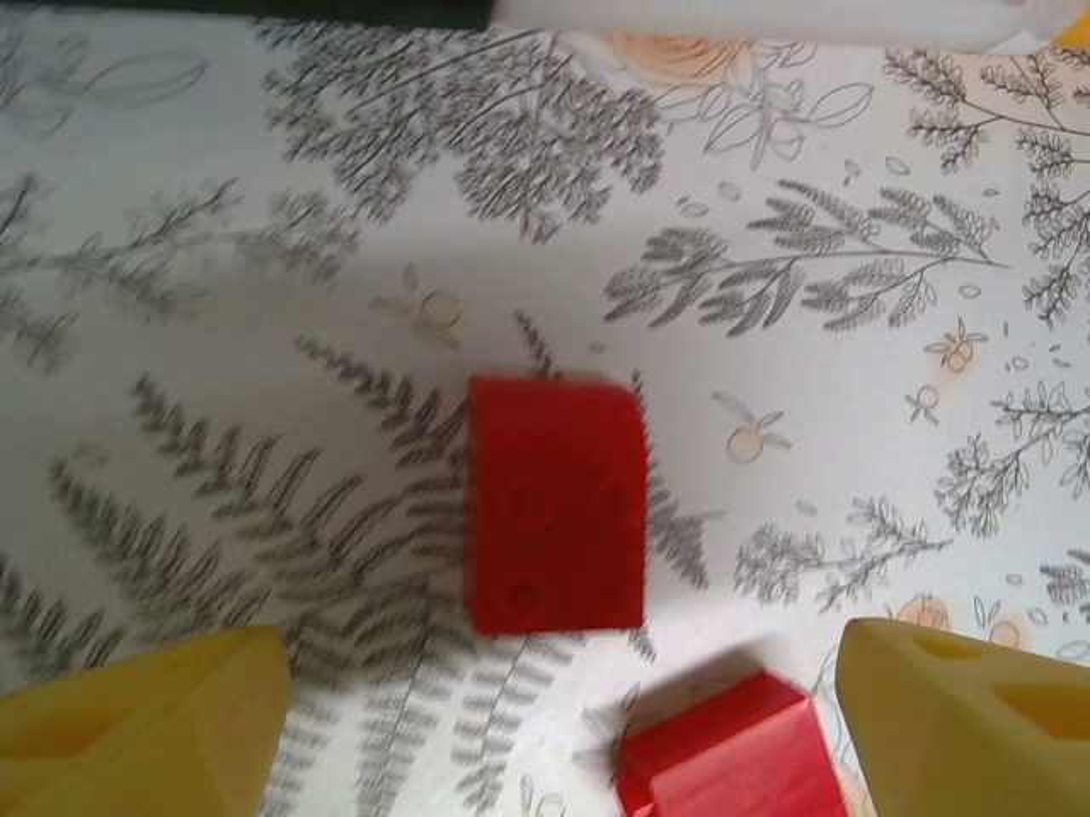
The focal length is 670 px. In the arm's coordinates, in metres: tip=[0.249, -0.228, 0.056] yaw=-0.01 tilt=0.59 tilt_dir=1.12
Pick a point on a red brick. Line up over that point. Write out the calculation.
Red brick: pixel (556, 504)
Where the gripper would land: (526, 616)
Error right in the picture: about 0.006 m
Error up in the picture: about 0.019 m
Picture right, in the arm's axes = (cos(yaw), sin(yaw)) = (cos(-0.01), sin(-0.01)) = (1.000, -0.010)
Picture up, in the arm's axes = (-sin(yaw), cos(yaw)) = (0.010, 1.000)
Move = error right * picture right + error up * picture up = 0.006 * (1.000, -0.010) + 0.019 * (0.010, 1.000) = (0.006, 0.019) m
New position = tip + move = (0.249, -0.228) + (0.006, 0.019) = (0.255, -0.209) m
Distance to move = sqrt(0.006^2 + 0.019^2) = 0.01992 m
Lined up to begin with (within 0.02 m)? 0.01992 < 0.02, so yes
